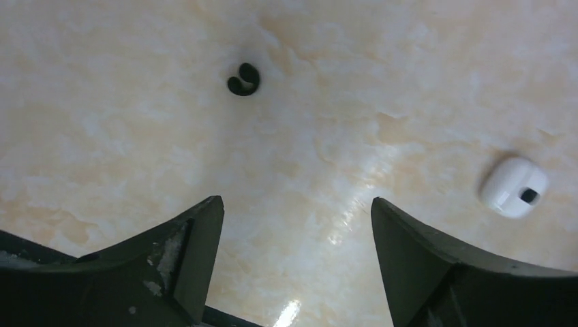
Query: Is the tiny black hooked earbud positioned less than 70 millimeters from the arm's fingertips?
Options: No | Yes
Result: No
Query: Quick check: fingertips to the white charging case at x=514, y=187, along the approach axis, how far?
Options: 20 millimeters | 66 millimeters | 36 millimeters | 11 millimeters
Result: 66 millimeters
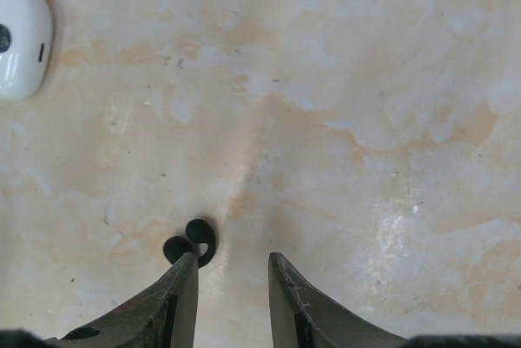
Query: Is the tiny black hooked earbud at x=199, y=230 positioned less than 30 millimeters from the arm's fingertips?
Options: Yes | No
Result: No
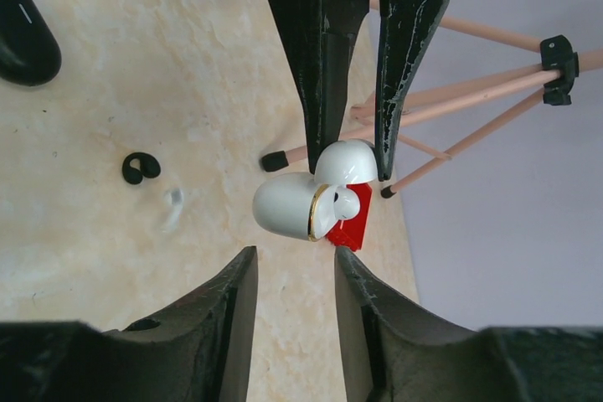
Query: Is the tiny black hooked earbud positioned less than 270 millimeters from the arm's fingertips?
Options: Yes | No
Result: Yes
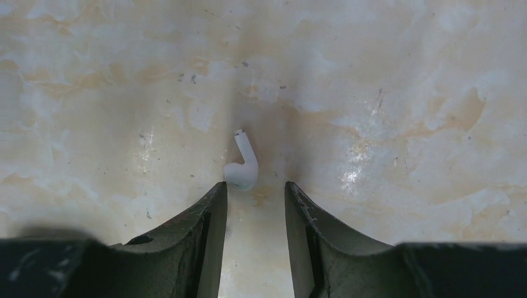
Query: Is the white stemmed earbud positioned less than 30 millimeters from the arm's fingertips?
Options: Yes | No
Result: Yes
